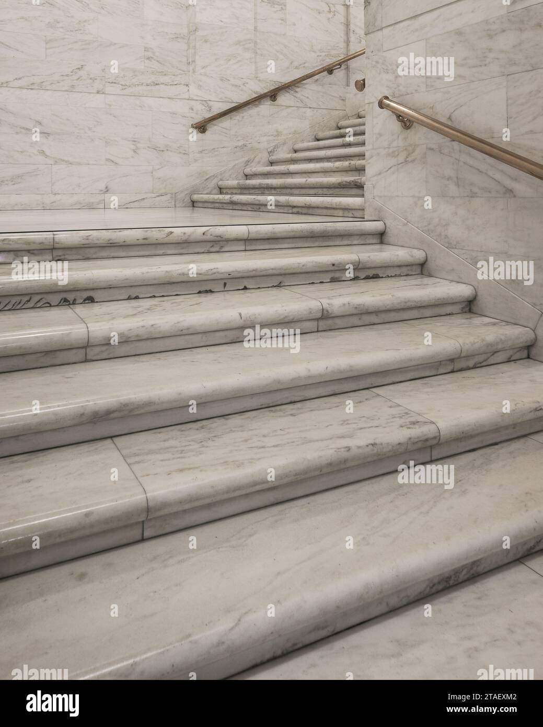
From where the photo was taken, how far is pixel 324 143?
6.02 meters

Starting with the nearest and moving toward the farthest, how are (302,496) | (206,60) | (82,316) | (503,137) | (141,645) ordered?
(141,645) < (302,496) < (82,316) < (503,137) < (206,60)

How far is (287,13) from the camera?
6629 mm

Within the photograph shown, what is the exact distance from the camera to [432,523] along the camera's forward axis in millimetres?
1764

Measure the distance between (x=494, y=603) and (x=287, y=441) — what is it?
0.78m

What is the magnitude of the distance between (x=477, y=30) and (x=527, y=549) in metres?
2.61

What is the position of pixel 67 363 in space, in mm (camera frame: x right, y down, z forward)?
(-805, 1, 2277)

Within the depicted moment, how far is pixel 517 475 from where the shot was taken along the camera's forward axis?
2047 millimetres

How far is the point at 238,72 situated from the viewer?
257 inches

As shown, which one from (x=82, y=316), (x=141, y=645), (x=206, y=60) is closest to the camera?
(x=141, y=645)

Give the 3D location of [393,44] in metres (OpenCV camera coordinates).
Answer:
(0.76, -1.98, 3.59)

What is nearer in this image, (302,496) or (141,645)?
(141,645)

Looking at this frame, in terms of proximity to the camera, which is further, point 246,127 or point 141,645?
point 246,127

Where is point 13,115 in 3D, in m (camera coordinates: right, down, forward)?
(-2.48, -2.38, 5.55)

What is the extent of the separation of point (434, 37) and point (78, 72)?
3.91 meters

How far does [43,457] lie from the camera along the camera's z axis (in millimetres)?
1831

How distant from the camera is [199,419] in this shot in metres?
2.13

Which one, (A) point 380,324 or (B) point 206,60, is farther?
(B) point 206,60

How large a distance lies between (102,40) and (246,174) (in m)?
1.95

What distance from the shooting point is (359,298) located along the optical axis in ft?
9.41

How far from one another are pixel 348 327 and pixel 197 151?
172 inches

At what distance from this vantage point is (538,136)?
2.74 m

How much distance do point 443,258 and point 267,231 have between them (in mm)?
1058
